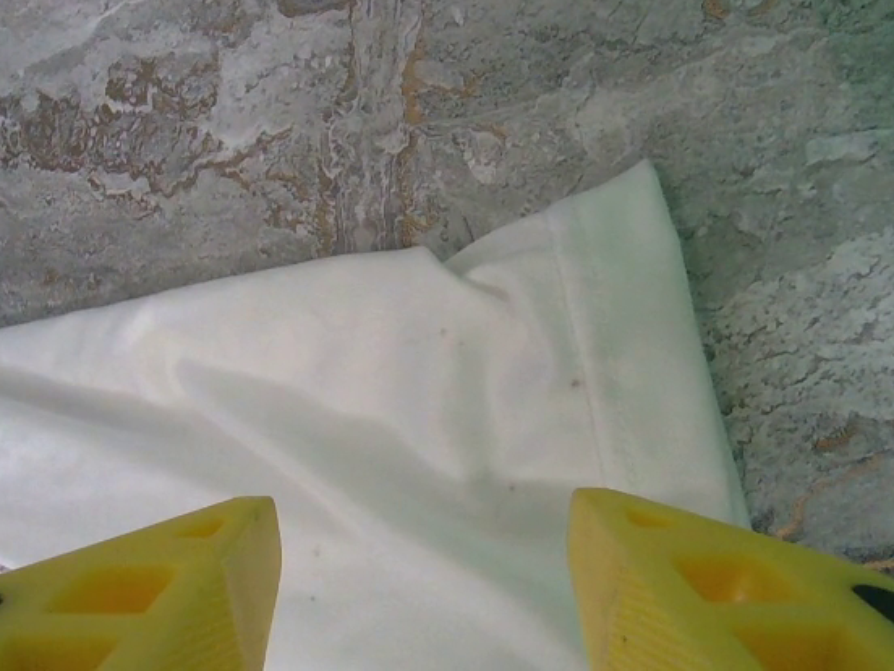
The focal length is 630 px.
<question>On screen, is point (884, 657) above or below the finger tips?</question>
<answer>below</answer>
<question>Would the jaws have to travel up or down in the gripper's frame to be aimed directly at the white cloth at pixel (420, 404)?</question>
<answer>down</answer>
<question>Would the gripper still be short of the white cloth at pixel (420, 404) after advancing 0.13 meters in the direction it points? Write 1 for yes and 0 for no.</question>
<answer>0</answer>
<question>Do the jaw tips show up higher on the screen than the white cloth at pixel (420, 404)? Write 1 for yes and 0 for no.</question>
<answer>0</answer>
